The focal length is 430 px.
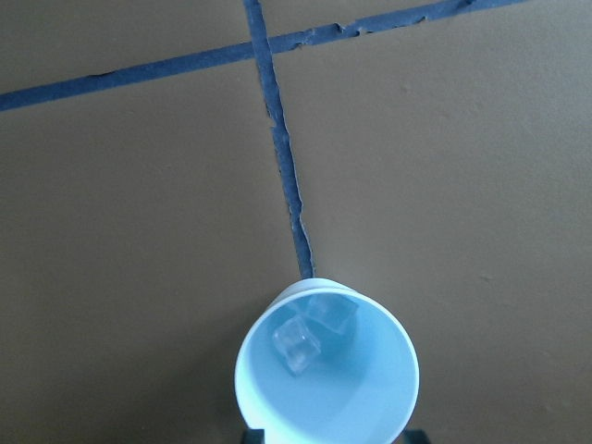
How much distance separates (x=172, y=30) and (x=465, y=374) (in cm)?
27.5

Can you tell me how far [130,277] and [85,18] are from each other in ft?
0.513

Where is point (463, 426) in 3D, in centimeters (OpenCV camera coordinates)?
(10.5, 13.0, 26.8)

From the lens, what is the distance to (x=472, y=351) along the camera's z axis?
0.872 ft

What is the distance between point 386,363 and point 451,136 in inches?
5.50

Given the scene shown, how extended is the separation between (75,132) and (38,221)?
0.190ft

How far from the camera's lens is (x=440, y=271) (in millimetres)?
263

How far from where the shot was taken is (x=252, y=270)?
26.1cm

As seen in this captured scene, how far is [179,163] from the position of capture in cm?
25.7

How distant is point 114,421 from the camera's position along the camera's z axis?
26.4cm

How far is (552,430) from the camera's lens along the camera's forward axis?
10.59 inches

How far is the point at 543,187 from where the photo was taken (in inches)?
10.29

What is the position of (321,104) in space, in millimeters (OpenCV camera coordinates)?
(15, -69, 256)

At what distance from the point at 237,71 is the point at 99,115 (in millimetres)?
86

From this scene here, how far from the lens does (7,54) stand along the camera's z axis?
0.252m

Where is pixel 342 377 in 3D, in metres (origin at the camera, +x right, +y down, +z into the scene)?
(0.026, 0.089, 0.242)

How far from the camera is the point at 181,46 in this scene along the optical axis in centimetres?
25.3

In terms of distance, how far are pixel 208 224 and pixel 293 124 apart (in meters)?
0.079
